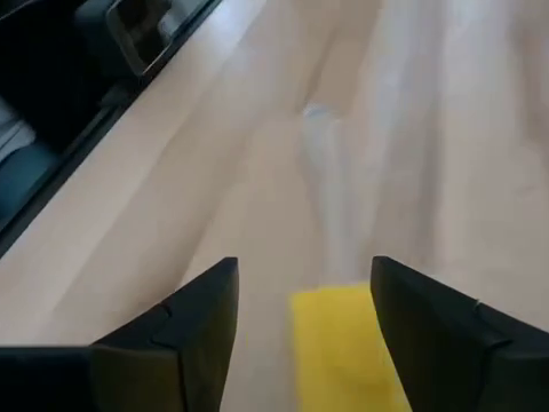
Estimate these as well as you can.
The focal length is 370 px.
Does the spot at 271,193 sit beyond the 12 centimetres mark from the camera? yes
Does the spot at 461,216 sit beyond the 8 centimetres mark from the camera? yes
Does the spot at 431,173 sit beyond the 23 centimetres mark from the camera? no
